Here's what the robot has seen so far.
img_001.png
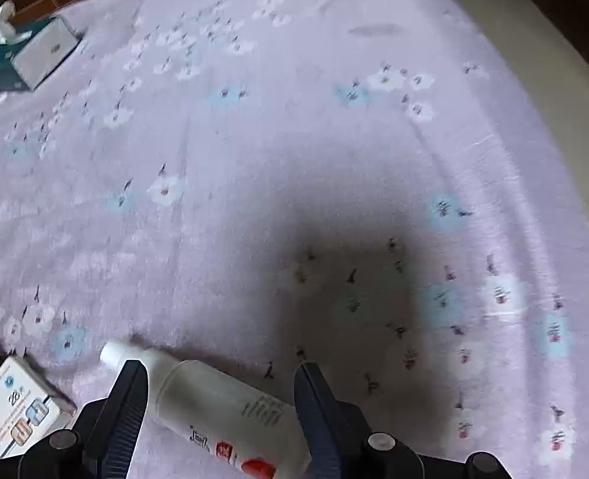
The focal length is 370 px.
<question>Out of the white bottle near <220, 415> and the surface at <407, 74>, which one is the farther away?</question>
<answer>The surface at <407, 74></answer>
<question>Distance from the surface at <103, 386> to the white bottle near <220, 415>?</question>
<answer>0.08 metres</answer>
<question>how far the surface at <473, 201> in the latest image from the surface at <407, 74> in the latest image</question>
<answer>0.11 metres</answer>
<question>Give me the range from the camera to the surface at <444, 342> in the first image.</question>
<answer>0.14 metres</answer>
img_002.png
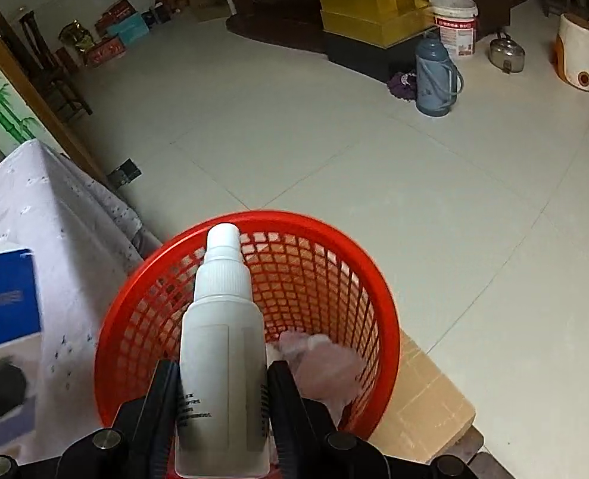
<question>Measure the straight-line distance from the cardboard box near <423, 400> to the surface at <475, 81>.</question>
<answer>1.88 metres</answer>
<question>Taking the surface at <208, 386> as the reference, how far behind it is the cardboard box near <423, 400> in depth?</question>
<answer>0.23 metres</answer>
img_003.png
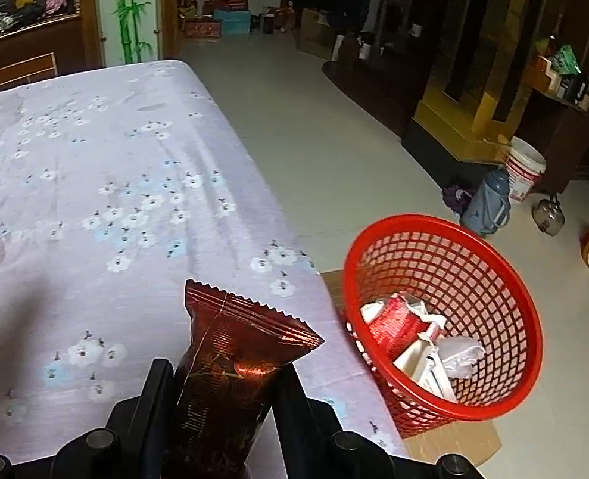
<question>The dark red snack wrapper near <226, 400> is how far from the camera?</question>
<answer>0.10 metres</answer>
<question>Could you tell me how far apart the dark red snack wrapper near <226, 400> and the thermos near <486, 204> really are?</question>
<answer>1.76 metres</answer>
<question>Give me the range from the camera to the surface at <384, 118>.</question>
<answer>2.44 metres</answer>
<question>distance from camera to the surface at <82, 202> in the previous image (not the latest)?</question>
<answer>0.55 metres</answer>
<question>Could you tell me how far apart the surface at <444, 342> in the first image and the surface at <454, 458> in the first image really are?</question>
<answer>0.05 metres</answer>
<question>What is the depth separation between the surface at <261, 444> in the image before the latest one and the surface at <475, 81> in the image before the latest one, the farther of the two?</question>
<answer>1.56 metres</answer>
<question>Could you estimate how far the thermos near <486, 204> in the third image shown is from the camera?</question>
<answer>1.57 metres</answer>
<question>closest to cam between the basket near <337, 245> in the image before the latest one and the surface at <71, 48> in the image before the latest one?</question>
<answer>The basket near <337, 245> in the image before the latest one</answer>
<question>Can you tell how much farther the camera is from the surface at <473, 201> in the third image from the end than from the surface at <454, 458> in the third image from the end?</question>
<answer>0.05 metres</answer>
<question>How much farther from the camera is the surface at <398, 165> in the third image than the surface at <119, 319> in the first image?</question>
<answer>1.88 metres</answer>
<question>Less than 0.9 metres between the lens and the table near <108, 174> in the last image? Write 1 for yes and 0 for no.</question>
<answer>1</answer>
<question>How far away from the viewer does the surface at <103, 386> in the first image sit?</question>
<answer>0.15 metres</answer>
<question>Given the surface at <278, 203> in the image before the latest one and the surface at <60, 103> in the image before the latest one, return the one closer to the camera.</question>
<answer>The surface at <278, 203> in the image before the latest one</answer>
